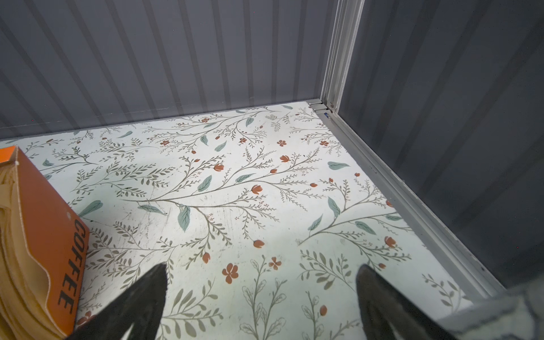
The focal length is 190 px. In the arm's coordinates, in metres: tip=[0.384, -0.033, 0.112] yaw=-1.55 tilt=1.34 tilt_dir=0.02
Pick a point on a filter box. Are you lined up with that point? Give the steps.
Filter box: pixel (50, 235)
Going straight down, the gripper lands at: (262, 329)
Offset right in the image ≈ -0.172 m
Offset up in the image ≈ 0.048 m
Image right, in the arm's axes = (cos(yaw), sin(yaw)) = (cos(-1.55), sin(-1.55)) = (0.021, -1.000)
Image up, in the arm's axes = (-sin(yaw), cos(yaw)) = (1.000, 0.021)
Move = offset right × image right + offset up × image up = -0.172 × (0.021, -1.000) + 0.048 × (1.000, 0.021) = (0.044, 0.173) m
New position = tip + move = (0.384, -0.033) + (0.044, 0.173) = (0.428, 0.140) m
Distance to move = √(0.044² + 0.173²) = 0.179 m
Lined up (within 0.02 m)? 0.179 ≥ 0.02, so no
